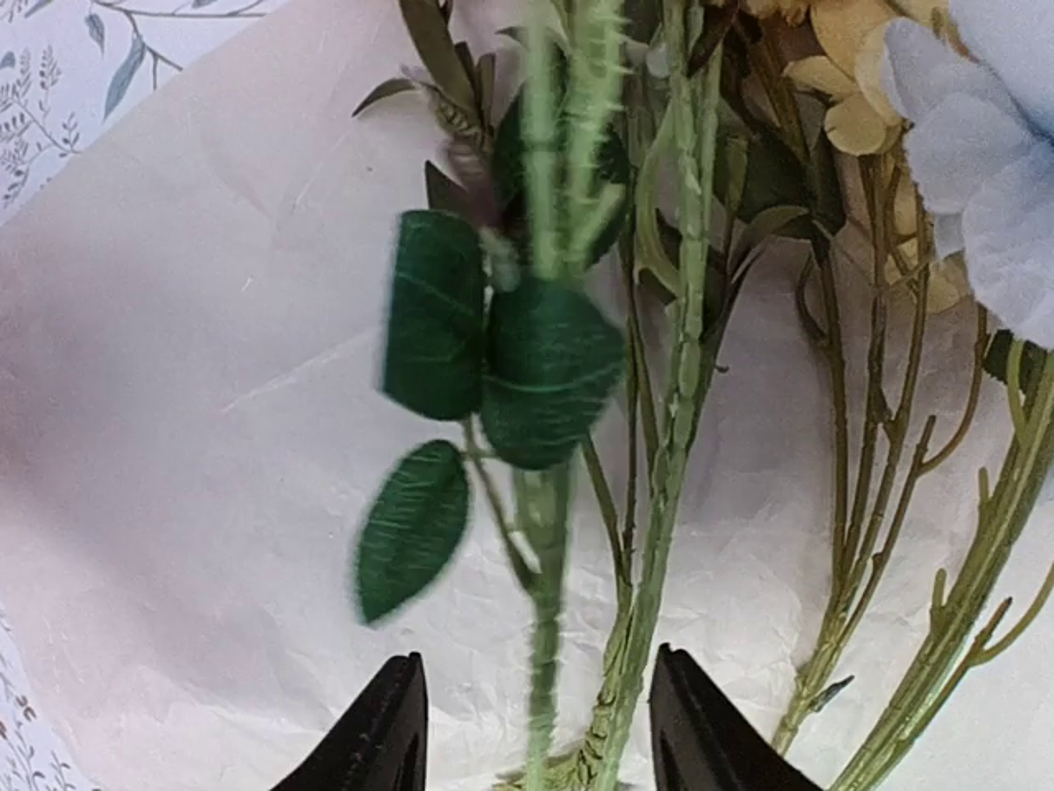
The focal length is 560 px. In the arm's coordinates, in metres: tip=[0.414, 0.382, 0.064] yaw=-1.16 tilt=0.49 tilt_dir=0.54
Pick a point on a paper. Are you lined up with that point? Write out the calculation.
Paper: at (203, 440)
Going straight down, the gripper lands at: (549, 598)
Error right in the image ≈ -0.103 m
Error up in the image ≈ 0.043 m
Image right, in the arm's axes = (cos(yaw), sin(yaw)) = (cos(-1.16), sin(-1.16)) = (0.399, -0.917)
Image up, in the arm's axes = (-sin(yaw), cos(yaw)) = (0.917, 0.399)
Move = error right × image right + error up × image up = -0.103 × (0.399, -0.917) + 0.043 × (0.917, 0.399) = (-0.002, 0.112) m
New position = tip + move = (0.414, 0.382) + (-0.002, 0.112) = (0.412, 0.494) m
Length of the move = √((-0.002)² + 0.112²) = 0.112 m
Lined up (within 0.02 m)? 0.112 ≥ 0.02, so no
